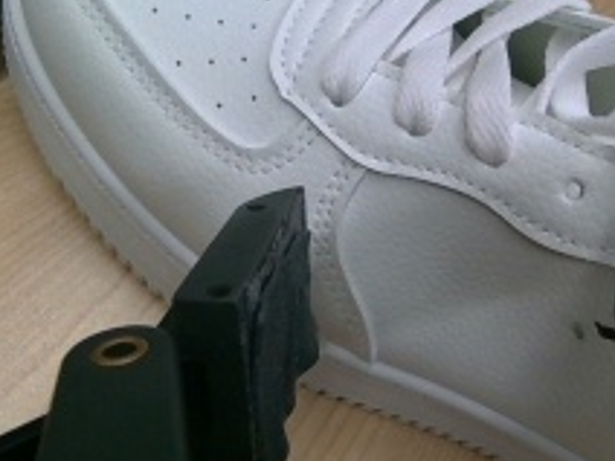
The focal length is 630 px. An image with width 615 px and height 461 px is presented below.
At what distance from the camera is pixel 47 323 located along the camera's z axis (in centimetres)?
16.2

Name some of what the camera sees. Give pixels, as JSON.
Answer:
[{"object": "lace", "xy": [471, 68]}]

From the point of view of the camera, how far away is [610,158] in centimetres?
10.7

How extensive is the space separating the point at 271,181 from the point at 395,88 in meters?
0.031

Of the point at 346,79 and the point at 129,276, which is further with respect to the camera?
the point at 129,276

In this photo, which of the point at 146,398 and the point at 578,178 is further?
the point at 578,178

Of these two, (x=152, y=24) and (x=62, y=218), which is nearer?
(x=152, y=24)

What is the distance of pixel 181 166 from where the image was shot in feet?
0.449

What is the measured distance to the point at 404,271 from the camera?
0.421 ft

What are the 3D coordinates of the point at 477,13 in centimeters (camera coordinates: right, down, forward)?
(3.6, -4.7, 13.0)

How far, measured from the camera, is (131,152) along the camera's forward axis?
0.141 meters

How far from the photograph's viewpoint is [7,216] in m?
0.170

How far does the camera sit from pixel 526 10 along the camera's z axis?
125 mm

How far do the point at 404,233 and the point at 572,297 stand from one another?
0.115 feet

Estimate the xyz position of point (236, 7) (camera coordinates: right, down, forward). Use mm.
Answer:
(-15, -47, 137)

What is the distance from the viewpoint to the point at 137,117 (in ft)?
0.453

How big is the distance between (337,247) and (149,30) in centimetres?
6.0

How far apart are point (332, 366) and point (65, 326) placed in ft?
0.214
